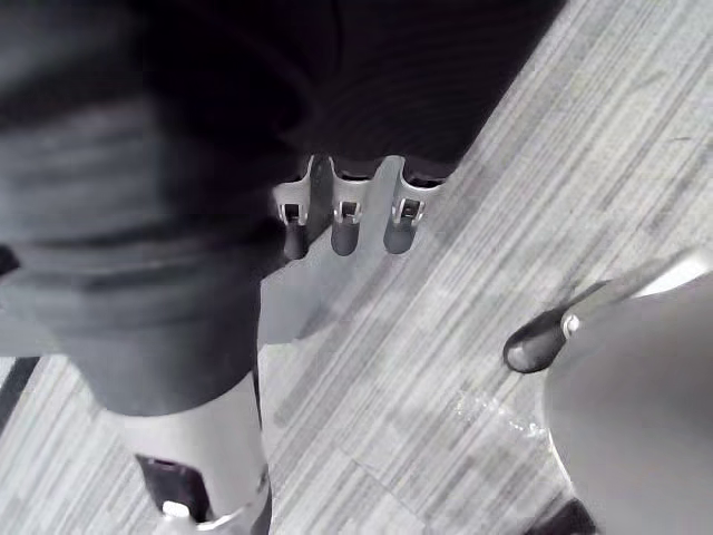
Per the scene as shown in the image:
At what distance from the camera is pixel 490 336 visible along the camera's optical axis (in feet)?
1.698

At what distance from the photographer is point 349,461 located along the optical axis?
0.573 meters

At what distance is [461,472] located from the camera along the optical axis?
520 millimetres

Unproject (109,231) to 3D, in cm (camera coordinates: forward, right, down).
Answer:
(4.6, -3.3, -0.7)

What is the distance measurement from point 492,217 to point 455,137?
490 mm

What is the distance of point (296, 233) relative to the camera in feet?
0.514

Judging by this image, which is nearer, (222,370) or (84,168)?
(84,168)

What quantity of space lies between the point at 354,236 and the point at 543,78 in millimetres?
538

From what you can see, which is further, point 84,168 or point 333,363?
point 333,363

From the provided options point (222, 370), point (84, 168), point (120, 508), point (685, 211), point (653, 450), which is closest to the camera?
point (84, 168)

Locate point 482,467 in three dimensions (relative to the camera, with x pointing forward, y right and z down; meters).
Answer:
(0.511, 0.206, 0.284)

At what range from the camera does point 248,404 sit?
7.2 centimetres

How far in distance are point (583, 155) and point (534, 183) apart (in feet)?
0.250

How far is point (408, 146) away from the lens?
8.1cm

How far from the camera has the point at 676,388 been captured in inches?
4.51

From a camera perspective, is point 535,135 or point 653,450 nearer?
point 653,450

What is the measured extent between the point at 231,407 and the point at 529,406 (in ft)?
1.785

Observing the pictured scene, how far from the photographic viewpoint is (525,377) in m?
0.503

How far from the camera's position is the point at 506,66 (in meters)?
0.064

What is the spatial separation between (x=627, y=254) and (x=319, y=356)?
1.640 ft

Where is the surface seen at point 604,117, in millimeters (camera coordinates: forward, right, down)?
(489, 378, -243)

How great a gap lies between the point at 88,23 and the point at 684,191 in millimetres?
661

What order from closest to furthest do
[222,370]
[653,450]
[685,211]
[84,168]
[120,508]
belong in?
[84,168] < [222,370] < [653,450] < [685,211] < [120,508]
